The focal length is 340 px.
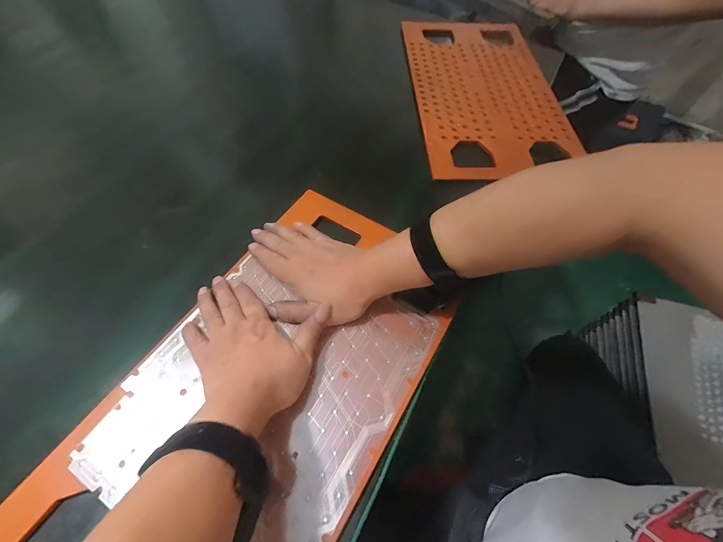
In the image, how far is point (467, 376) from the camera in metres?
1.121

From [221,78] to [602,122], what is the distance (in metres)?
2.145

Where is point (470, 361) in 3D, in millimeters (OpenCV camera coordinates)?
(357, 298, 1121)

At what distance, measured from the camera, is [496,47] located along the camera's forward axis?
0.656m

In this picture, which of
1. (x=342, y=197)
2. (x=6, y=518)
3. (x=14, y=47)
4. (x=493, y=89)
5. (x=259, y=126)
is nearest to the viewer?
(x=6, y=518)

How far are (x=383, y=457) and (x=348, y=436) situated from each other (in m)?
0.036

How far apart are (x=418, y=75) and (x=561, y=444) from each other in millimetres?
708

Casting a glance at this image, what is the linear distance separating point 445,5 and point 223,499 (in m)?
1.027

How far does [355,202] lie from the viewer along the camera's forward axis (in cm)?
131.1

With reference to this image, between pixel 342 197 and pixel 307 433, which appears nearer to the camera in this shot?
pixel 307 433

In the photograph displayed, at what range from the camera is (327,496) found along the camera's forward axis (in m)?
0.281

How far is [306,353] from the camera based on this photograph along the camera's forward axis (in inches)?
12.41

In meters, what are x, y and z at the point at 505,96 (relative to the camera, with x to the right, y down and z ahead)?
(0.244, -0.294, 0.577)

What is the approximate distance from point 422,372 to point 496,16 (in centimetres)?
81.7

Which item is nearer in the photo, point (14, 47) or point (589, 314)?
point (589, 314)

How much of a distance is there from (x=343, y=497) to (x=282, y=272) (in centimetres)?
22.2

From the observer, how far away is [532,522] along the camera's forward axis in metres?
0.322

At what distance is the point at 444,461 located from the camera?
874mm

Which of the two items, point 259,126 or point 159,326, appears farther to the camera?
point 259,126

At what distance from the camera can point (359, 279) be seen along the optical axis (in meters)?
0.325

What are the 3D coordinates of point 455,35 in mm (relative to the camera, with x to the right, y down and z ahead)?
(187, -469, 680)

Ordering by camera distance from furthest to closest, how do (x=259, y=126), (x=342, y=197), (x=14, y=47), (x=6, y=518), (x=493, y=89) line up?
(x=259, y=126), (x=14, y=47), (x=342, y=197), (x=493, y=89), (x=6, y=518)

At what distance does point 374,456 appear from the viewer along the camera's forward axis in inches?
11.77
